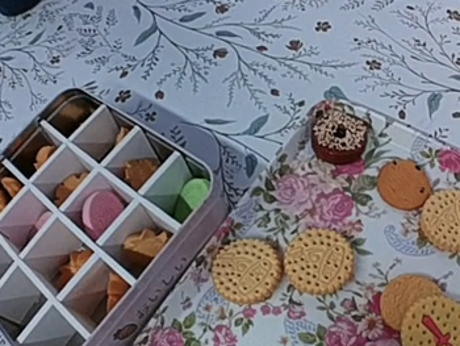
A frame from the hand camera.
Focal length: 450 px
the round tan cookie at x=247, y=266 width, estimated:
0.048 metres
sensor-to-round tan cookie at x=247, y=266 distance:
0.300 metres
